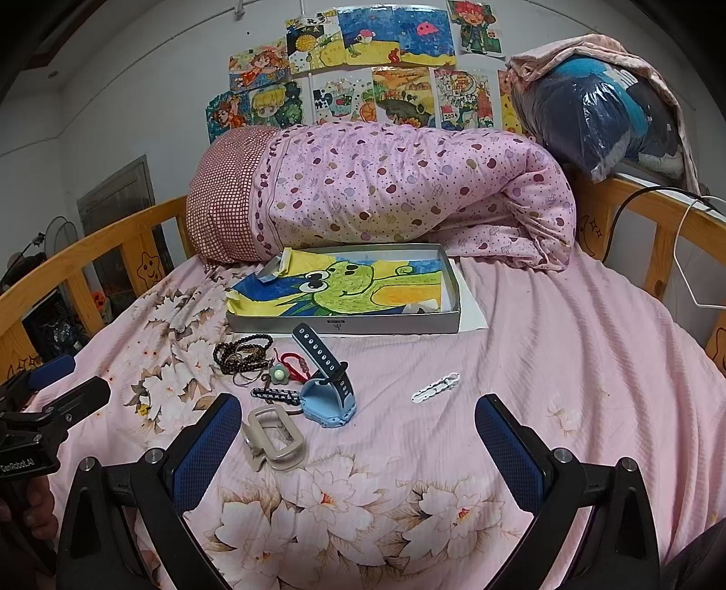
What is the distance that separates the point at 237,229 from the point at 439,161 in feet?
1.450

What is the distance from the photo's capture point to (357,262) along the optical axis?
56.3 cm

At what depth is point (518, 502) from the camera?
63 millimetres

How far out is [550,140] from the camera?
41.5 cm

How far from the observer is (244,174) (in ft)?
1.796

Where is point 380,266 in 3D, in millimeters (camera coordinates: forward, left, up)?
(537, -43, 98)

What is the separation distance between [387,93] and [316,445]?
50.17 inches

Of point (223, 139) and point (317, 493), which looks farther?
point (223, 139)

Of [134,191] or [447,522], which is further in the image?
[134,191]

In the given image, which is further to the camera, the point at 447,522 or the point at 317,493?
the point at 317,493

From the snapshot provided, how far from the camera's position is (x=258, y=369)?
32.6 cm

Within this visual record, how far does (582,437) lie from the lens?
0.176 m

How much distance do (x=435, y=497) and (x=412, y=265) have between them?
0.429m

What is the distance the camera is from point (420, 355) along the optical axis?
0.321 metres

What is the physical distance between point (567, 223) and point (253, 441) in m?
0.592

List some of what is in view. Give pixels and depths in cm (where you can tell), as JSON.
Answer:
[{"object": "blue watch", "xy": [329, 400]}, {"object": "red cord charm", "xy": [293, 363]}, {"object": "shallow grey box", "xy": [345, 325], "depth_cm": 36.7}, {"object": "white clip", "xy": [436, 387], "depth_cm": 27.7}, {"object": "rolled quilt", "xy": [409, 195], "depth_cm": 46.0}, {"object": "spotted hair clip", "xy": [275, 396], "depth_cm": 28.3}]

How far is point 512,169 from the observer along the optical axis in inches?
15.67

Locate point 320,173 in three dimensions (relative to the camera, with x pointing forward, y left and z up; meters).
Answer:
(0.520, 0.077, 0.295)
